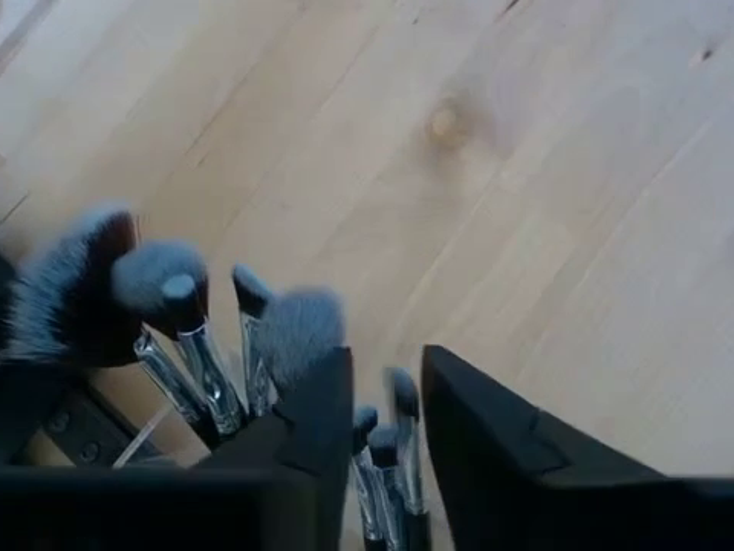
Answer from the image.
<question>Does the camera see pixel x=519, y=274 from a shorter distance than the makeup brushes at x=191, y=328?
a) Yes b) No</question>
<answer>b)</answer>
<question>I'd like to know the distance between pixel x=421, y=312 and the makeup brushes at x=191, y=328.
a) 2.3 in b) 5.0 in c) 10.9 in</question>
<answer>b)</answer>
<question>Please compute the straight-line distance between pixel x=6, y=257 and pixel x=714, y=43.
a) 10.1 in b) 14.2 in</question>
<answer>b)</answer>
